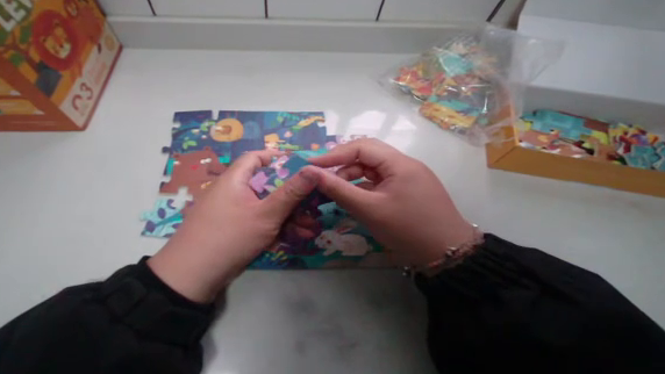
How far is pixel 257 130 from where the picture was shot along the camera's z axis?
41.8 centimetres

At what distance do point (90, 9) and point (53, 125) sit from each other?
18.9 centimetres

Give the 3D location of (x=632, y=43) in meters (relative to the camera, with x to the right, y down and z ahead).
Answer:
(0.340, -0.219, 0.426)

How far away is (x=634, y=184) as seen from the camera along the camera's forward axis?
1.413ft

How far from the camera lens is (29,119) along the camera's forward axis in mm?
356

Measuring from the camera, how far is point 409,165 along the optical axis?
0.973ft

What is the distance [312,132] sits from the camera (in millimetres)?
427

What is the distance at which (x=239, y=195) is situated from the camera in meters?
0.29

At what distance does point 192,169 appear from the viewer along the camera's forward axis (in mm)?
388

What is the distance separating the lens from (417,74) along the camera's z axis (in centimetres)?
45.9

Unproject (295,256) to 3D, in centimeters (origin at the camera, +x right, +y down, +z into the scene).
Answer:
(-3.5, 8.1, 36.0)

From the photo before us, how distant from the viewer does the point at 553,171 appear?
0.42m

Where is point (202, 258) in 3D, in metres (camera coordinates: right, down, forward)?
(-0.088, 0.063, 0.261)

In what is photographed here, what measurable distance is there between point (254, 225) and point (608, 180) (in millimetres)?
376
